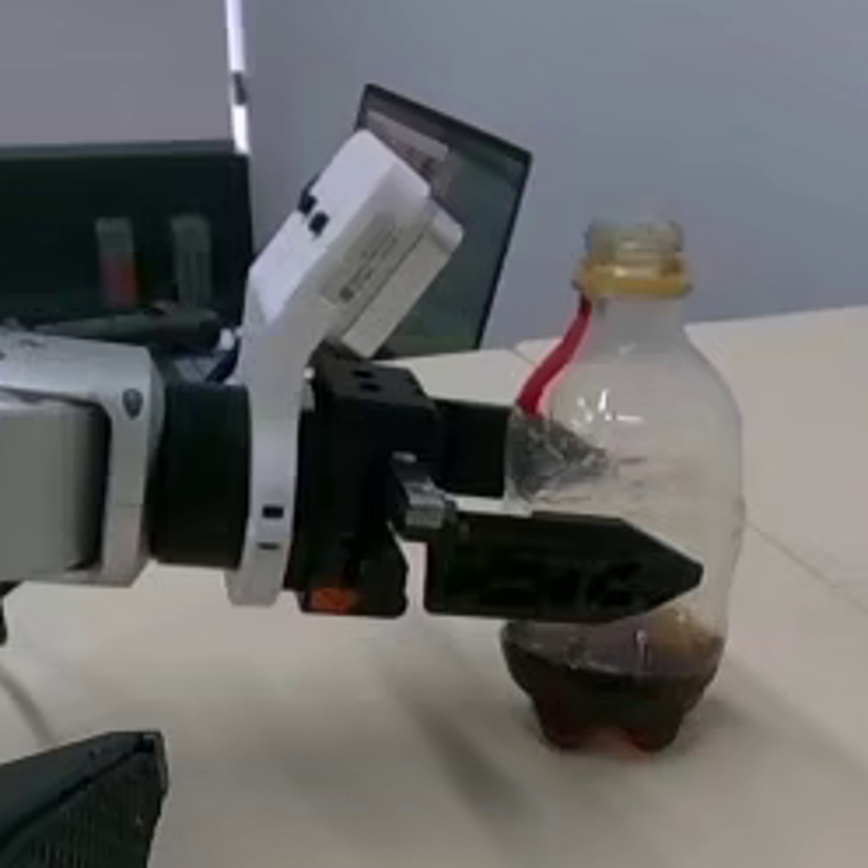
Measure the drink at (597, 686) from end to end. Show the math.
Physical span ~ 5.3 cm
Edges: (526, 691), (715, 678)
Span in the image = sqrt((715 - 526)**2 + (691 - 678)**2) = 189 px
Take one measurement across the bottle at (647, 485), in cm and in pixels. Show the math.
Physical span ~ 6.4 cm
Edges: (507, 481), (738, 489)
Span in the image = sqrt((738 - 507)**2 + (489 - 481)**2) = 231 px
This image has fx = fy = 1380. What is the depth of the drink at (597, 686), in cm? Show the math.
Distance from the camera = focal length * physical span / span in the image = 1380 * 5.3 / 189 = 38.7 cm
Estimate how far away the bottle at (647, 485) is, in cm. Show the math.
Distance from the camera = focal length * physical span / span in the image = 1380 * 6.4 / 231 = 38.2 cm
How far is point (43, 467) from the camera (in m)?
0.311
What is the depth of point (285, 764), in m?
0.374
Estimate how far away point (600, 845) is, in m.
0.351
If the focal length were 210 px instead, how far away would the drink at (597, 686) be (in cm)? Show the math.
Distance from the camera = focal length * physical span / span in the image = 210 * 5.3 / 189 = 5.9 cm
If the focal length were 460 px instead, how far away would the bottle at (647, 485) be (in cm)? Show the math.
Distance from the camera = focal length * physical span / span in the image = 460 * 6.4 / 231 = 12.7 cm
